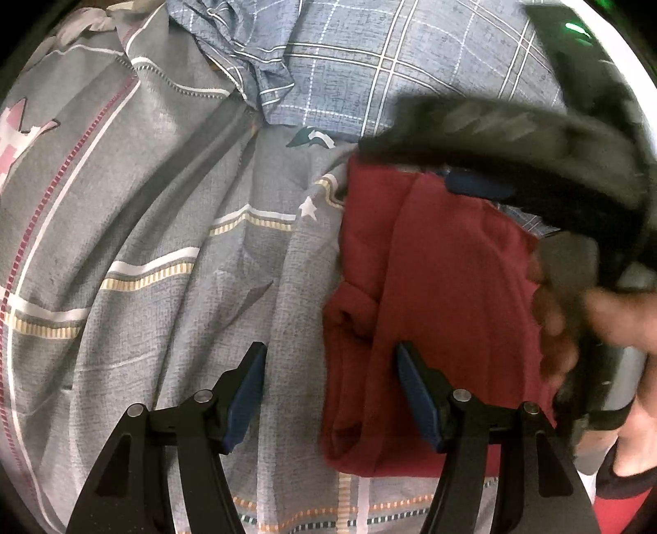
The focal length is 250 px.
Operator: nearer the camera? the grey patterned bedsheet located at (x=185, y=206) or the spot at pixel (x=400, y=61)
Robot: The grey patterned bedsheet located at (x=185, y=206)
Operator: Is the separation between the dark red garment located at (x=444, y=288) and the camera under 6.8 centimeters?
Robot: Nope
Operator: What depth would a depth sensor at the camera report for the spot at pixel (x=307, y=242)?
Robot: ~14.4 centimeters
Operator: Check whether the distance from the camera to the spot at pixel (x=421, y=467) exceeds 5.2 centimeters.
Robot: Yep
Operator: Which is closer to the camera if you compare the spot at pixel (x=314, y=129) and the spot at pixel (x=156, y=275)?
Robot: The spot at pixel (x=156, y=275)
